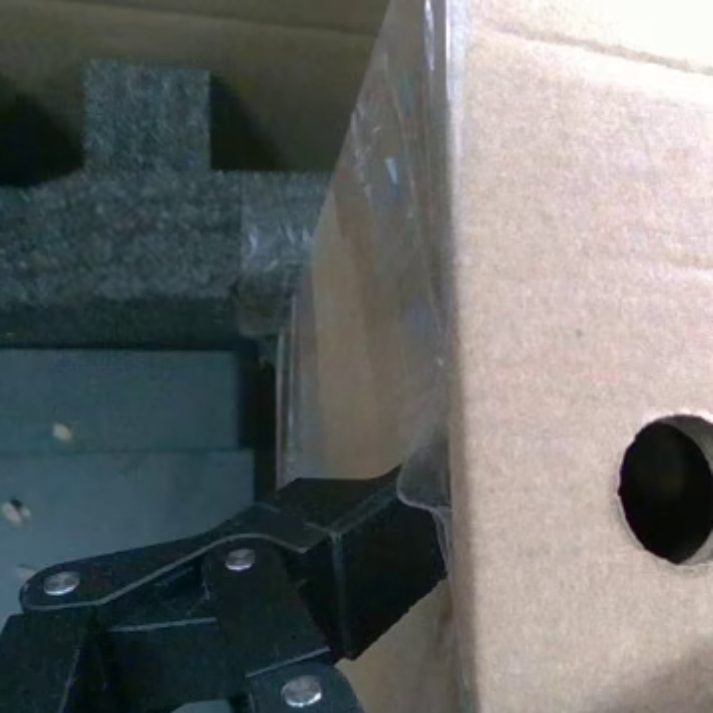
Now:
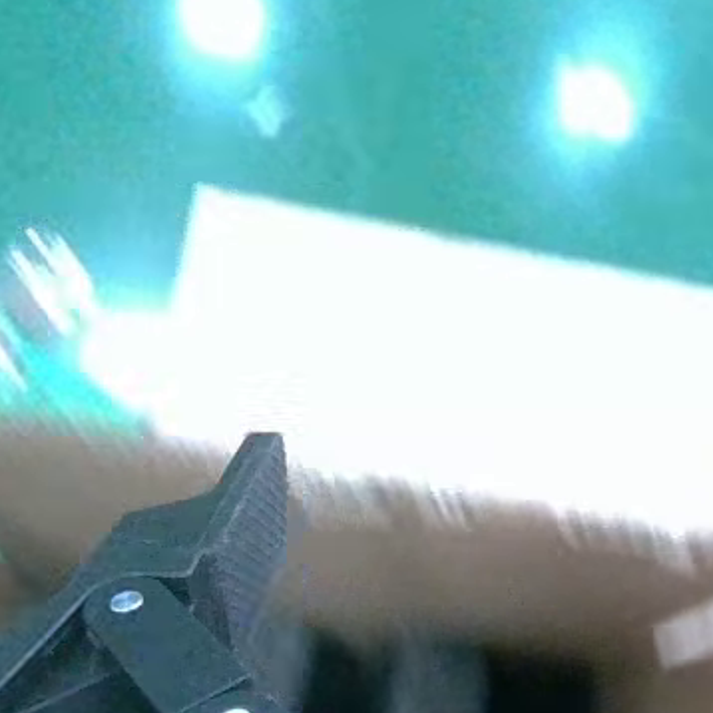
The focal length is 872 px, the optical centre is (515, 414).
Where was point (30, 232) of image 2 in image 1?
out of view
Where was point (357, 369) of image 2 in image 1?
out of view
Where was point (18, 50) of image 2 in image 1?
out of view
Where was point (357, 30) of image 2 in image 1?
out of view
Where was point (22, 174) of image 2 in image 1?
out of view
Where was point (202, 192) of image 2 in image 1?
out of view
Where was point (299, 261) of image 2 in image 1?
out of view
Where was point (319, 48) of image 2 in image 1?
out of view
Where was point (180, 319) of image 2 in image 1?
out of view
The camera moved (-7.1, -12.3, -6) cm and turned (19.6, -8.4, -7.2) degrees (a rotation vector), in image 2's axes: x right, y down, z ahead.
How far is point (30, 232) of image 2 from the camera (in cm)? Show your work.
In image 1: out of view, so can't triangulate
Depth by eye ≈ 47.9 cm
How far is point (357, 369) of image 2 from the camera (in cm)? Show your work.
In image 1: out of view, so can't triangulate
Depth by eye ≈ 49.4 cm
